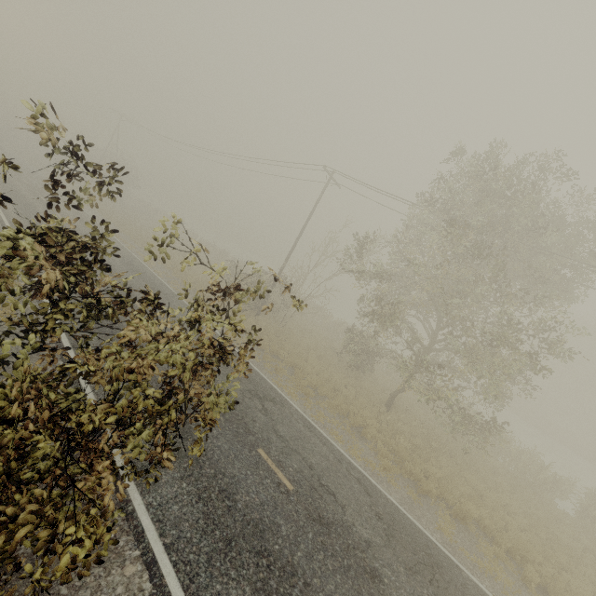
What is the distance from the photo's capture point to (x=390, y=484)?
11.0m

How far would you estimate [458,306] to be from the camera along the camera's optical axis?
14.8 meters

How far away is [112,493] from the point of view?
3.35 metres

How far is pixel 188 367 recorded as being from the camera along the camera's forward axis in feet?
12.9

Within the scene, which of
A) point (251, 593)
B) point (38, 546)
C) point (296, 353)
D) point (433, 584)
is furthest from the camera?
point (296, 353)

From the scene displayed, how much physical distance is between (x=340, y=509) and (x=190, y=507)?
166 inches

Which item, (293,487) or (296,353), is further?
(296,353)

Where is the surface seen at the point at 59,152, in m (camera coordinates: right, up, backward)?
(-3.11, 1.90, -3.88)

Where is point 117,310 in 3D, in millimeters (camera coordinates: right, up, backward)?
(-2676, -187, -4426)

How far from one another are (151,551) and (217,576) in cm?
129

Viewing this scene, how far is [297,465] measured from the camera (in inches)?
362

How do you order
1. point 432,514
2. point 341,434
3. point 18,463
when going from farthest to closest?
point 341,434 > point 432,514 > point 18,463

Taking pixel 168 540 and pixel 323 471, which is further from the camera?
pixel 323 471

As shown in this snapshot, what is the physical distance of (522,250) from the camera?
14.5 metres

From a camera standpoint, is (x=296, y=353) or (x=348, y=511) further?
(x=296, y=353)

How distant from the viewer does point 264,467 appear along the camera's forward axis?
8.41 meters

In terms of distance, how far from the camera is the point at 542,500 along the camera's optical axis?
1620 cm

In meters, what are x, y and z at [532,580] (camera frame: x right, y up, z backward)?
(7.37, -8.90, -9.38)

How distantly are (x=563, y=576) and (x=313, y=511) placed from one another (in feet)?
32.4

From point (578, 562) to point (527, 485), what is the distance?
4.38m

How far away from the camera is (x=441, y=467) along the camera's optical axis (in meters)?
14.2

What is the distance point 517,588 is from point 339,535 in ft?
21.6
